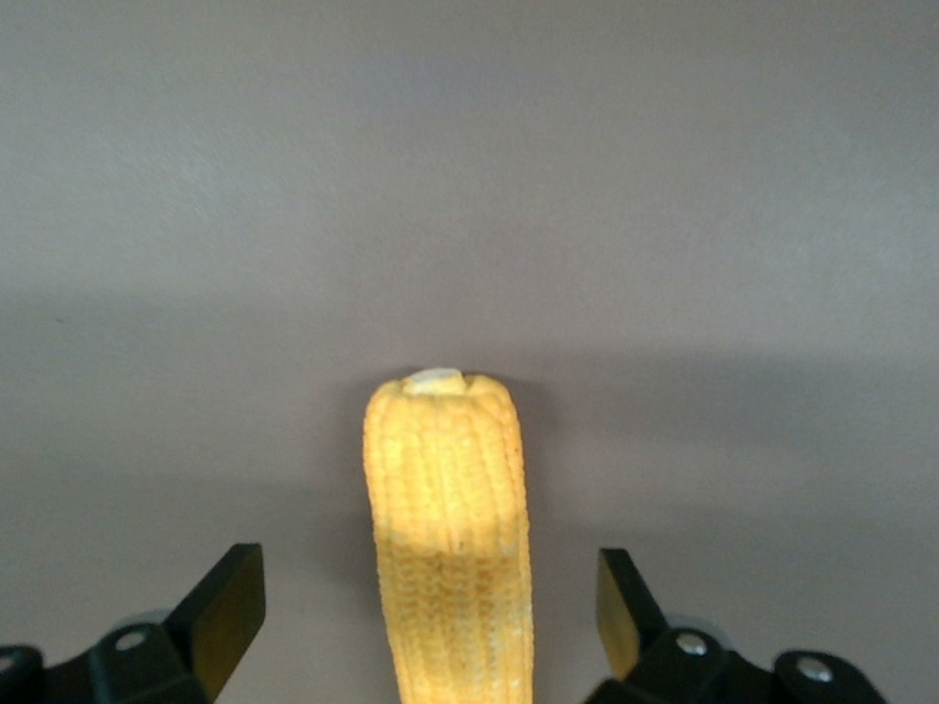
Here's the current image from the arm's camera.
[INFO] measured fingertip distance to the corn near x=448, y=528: 0.4 in
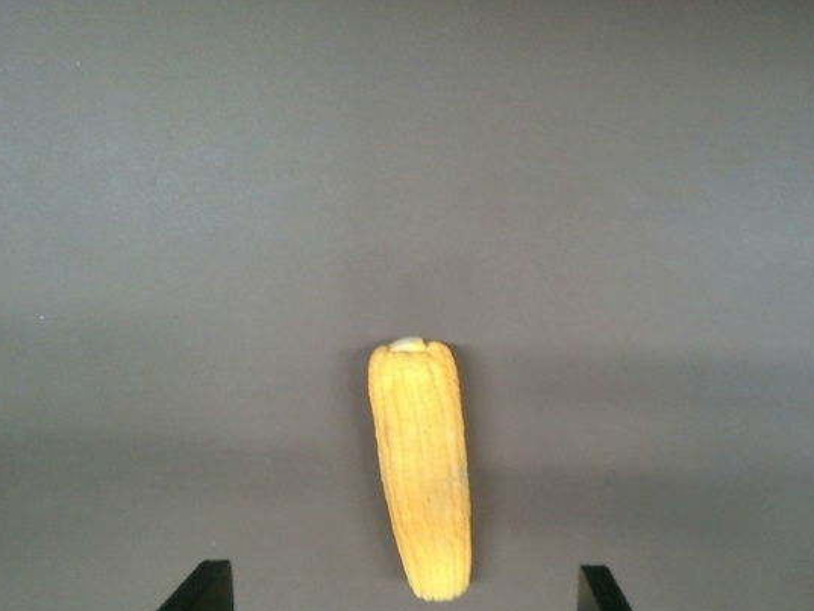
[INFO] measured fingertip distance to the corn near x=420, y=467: 6.2 in
